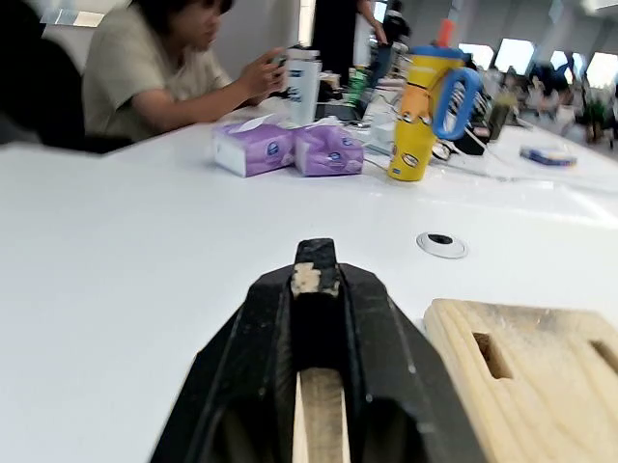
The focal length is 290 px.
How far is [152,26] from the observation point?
2.782 ft

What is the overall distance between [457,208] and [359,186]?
14.7 centimetres

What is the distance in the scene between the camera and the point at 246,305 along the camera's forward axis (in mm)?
68

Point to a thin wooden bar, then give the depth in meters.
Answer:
[319, 414], 0.082 meters

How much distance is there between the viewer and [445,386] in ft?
0.18

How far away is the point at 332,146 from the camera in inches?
19.40

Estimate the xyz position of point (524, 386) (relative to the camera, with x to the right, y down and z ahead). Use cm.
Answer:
(11.6, 7.4, 16.1)

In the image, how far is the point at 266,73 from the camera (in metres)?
0.81

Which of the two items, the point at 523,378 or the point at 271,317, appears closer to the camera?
the point at 271,317

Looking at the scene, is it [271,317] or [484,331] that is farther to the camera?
[484,331]

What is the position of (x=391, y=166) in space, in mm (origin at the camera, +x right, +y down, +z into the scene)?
(133, -150, 507)

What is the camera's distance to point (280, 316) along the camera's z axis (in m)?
0.06

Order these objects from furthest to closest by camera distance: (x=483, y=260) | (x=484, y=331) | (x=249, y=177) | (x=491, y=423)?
(x=249, y=177)
(x=483, y=260)
(x=484, y=331)
(x=491, y=423)

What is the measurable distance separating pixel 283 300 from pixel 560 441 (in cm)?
16.1

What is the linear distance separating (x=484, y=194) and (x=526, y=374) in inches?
14.11

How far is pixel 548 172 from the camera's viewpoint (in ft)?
1.82

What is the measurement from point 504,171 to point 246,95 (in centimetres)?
67.4

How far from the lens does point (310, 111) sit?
2.868ft
